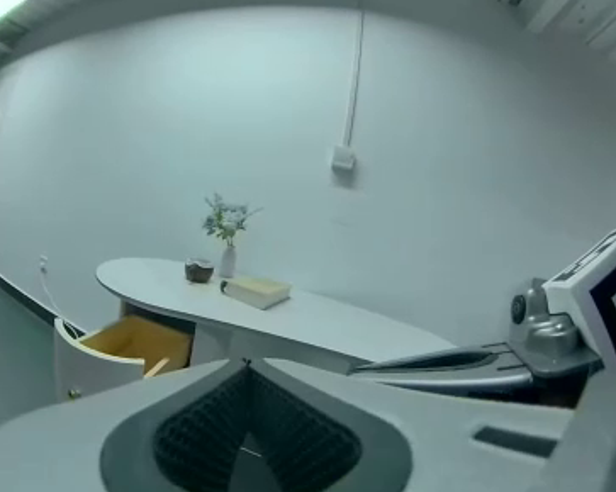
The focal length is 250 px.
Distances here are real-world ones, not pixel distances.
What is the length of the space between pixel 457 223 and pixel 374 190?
394mm

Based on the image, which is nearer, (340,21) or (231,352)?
(231,352)

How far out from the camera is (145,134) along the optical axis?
1123 millimetres

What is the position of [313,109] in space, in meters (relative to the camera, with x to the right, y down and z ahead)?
(0.044, -0.620, 1.101)

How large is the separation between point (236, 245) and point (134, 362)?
0.771 meters

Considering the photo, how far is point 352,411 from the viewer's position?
71 millimetres

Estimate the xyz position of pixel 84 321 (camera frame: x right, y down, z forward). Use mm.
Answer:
(-1326, 489, 1145)

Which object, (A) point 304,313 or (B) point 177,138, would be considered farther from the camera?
(B) point 177,138

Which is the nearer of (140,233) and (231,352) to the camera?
(231,352)

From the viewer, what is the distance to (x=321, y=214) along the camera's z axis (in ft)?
3.630

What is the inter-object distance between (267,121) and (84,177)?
1171 millimetres

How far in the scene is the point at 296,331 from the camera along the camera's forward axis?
61.6 centimetres

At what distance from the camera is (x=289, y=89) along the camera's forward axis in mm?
1102

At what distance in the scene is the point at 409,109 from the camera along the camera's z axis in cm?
109.5

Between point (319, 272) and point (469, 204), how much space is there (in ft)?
2.386

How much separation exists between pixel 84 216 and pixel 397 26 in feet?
6.748

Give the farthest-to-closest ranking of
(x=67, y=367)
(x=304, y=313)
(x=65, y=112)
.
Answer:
(x=65, y=112) → (x=304, y=313) → (x=67, y=367)

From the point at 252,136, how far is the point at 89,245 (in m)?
1.134

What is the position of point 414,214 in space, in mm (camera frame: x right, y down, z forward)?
(458, -130, 1100)

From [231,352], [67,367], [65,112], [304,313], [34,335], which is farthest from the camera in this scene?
[65,112]

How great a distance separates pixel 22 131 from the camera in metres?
1.157

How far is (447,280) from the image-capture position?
1.101 metres

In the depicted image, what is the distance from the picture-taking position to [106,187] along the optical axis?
1132mm
